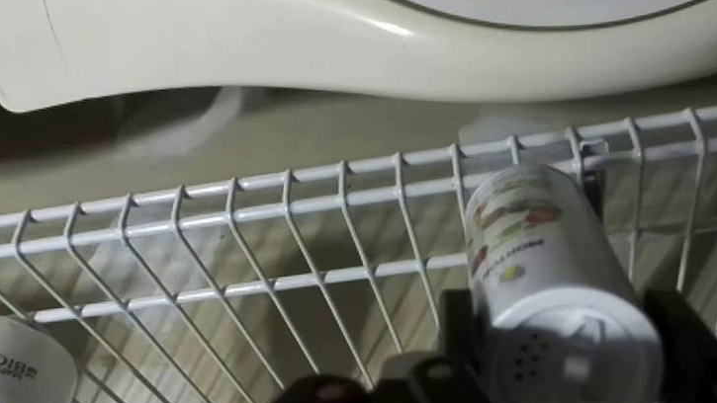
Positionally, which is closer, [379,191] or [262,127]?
[379,191]

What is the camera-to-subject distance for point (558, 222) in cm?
17.5

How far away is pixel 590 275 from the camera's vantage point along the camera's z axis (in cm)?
15.1

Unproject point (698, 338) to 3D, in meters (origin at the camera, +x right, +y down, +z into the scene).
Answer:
(0.065, 0.026, 0.132)

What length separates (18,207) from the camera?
875 millimetres

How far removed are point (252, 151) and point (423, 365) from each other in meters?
0.740

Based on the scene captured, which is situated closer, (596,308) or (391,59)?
(596,308)

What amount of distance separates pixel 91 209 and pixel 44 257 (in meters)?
0.029

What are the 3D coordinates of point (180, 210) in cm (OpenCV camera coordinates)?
(-7.8, 0.5, 33.0)

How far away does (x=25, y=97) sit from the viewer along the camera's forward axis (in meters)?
0.572

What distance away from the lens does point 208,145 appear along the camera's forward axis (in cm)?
87.0

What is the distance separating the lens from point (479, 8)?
442 mm

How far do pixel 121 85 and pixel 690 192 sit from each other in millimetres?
419

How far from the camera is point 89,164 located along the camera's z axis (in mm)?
895

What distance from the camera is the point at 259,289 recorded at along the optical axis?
0.355 metres

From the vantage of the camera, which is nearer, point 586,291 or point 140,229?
point 586,291

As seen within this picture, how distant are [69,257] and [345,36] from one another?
0.728 feet

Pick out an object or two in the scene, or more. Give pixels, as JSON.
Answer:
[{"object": "wire-rack shelf", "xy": [287, 209]}]
